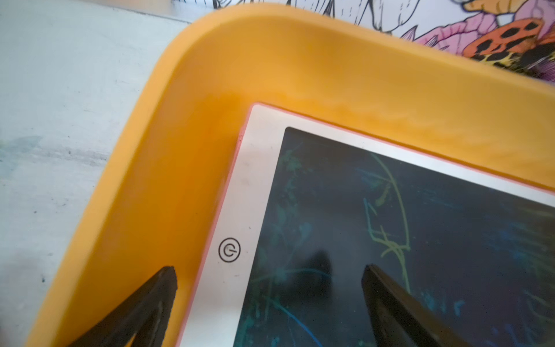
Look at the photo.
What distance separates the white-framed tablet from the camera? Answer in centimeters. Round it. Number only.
13

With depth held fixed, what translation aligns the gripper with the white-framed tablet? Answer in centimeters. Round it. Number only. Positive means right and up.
+4, +1

